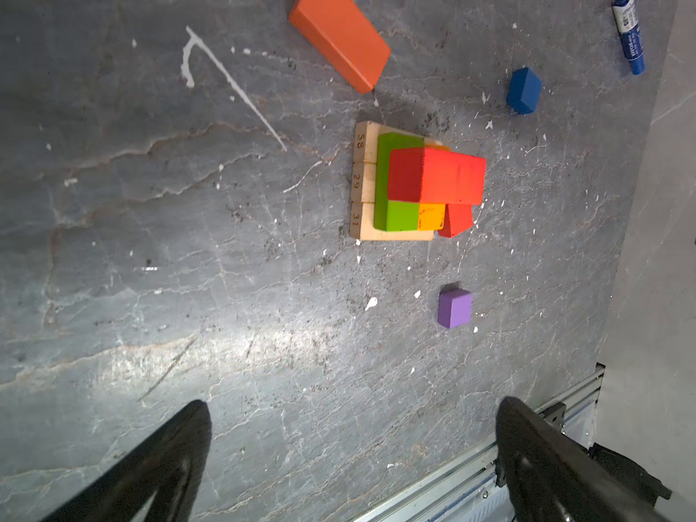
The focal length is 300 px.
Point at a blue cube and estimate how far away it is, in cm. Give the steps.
Location: (524, 90)
Edge pixels: (508, 87), (540, 94)
Size in the image = √((540 - 508)² + (94 - 87)²) = 33 px
Actual size ≈ 3.4 cm
Depth = focal length · actual size / size in the image = 300 · 3.4 / 33 = 30.9 cm
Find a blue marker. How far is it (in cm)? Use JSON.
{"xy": [628, 41], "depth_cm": 41.0}
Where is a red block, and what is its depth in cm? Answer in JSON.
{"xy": [436, 176], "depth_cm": 17.4}
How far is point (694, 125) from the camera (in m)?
0.54
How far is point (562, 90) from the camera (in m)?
0.35
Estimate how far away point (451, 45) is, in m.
0.24
